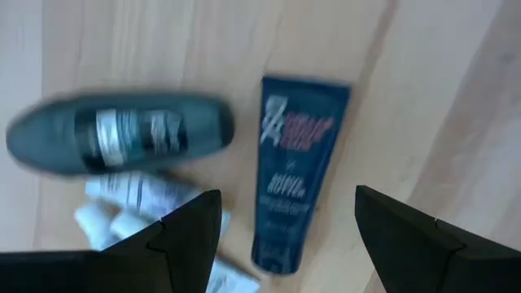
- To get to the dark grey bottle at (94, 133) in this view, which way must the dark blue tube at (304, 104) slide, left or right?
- Left
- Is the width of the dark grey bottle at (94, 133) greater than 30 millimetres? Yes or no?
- Yes
